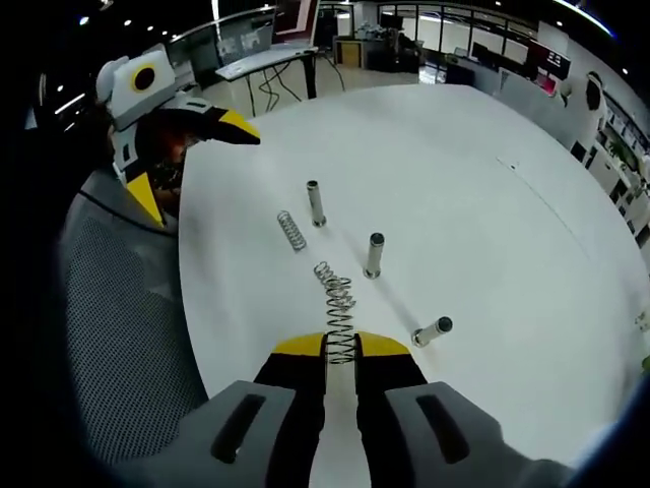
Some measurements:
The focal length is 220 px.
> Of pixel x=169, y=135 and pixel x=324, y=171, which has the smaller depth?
pixel x=169, y=135
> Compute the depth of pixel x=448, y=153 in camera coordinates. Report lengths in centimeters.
33.1 centimeters
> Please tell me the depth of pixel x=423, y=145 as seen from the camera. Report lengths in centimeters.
34.5 centimeters
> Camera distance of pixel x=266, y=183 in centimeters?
30.6 centimeters
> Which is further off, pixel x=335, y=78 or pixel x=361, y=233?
pixel x=335, y=78
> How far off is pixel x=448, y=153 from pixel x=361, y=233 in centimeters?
25.3 centimeters
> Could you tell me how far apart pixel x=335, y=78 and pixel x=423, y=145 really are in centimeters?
369.8 centimeters
